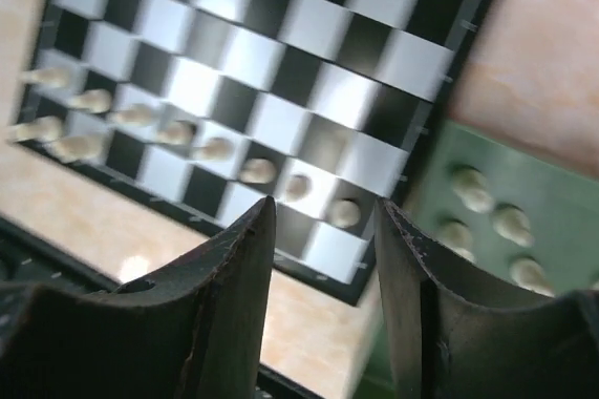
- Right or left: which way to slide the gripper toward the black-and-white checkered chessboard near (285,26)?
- From what I can see, left.
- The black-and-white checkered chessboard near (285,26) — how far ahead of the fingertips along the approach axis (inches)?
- Roughly 5.4 in.
